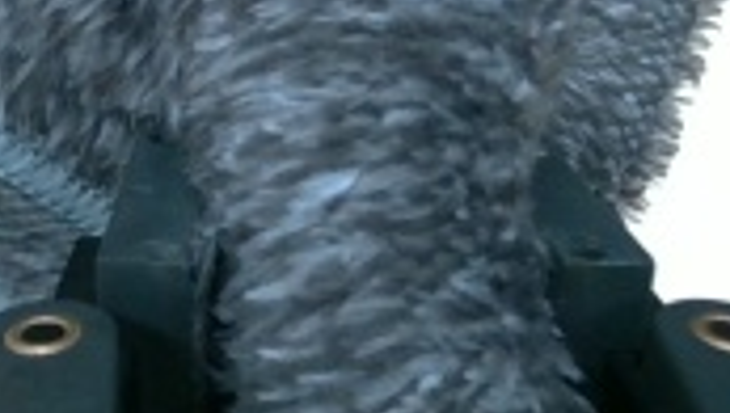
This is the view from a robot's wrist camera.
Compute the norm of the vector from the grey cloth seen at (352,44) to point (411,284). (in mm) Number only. 21
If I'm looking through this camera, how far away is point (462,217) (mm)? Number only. 77
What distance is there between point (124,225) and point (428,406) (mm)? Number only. 29
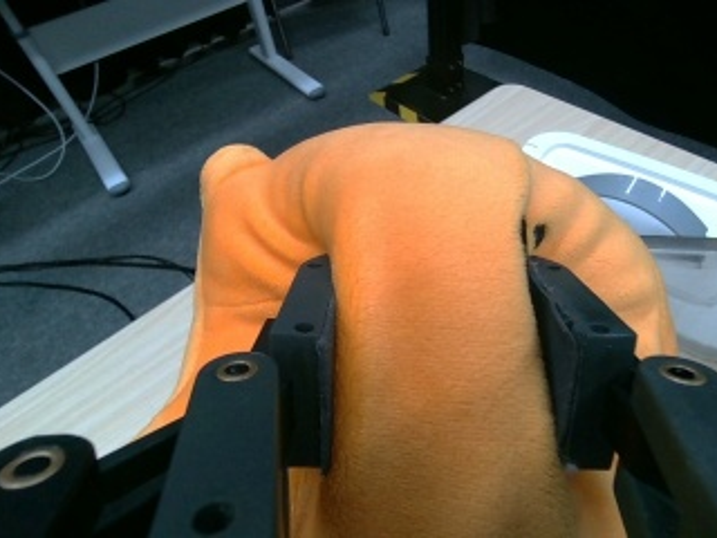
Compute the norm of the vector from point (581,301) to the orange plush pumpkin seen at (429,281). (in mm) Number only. 27
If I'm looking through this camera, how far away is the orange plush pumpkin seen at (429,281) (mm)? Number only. 88
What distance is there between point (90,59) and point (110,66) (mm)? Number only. 301
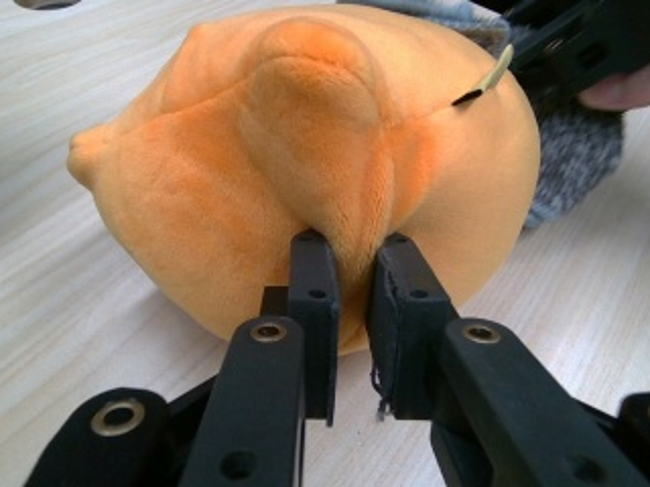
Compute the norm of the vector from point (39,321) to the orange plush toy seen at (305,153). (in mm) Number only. 138
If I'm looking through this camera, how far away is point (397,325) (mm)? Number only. 78
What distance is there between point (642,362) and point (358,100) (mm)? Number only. 177
